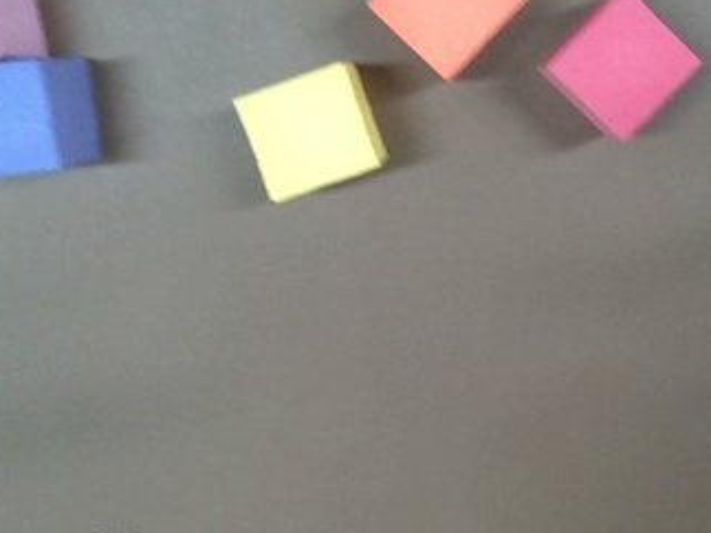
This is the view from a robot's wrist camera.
Question: If the picture were gradually cropped from its right side, which of the pink block at pixel (621, 62) or the yellow block at pixel (313, 133) would survive longer?
Answer: The yellow block

Question: In 'from the camera, the pink block at pixel (621, 62) is on the ___ of the yellow block at pixel (313, 133)', which option is correct, left or right?
Answer: Right

